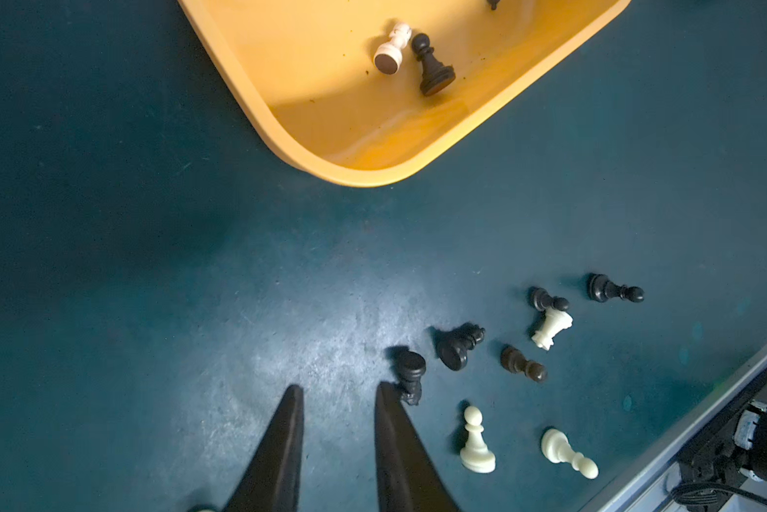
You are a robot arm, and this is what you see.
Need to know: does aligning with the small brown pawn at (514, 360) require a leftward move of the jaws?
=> No.
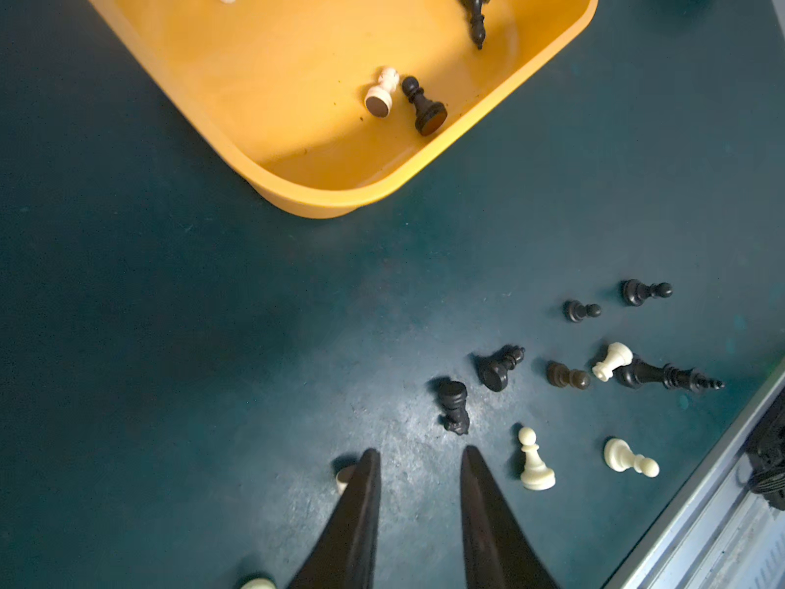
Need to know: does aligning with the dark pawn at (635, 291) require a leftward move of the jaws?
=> No.
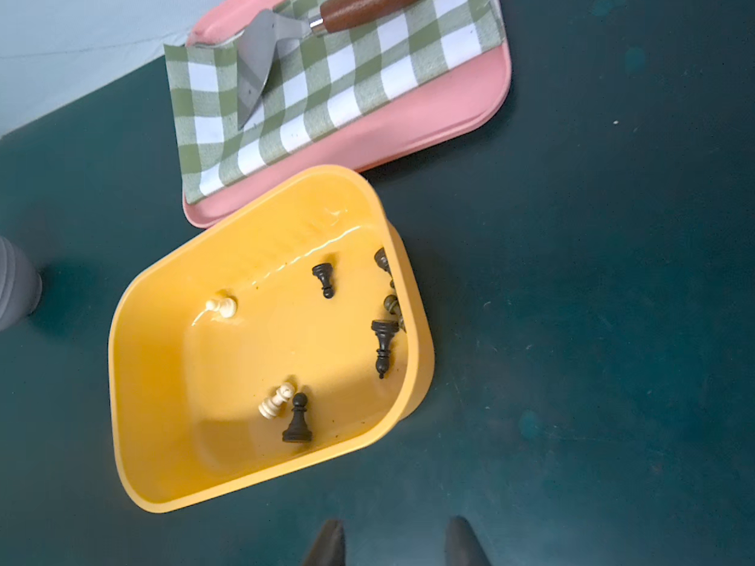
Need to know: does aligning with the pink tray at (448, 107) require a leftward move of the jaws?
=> No.
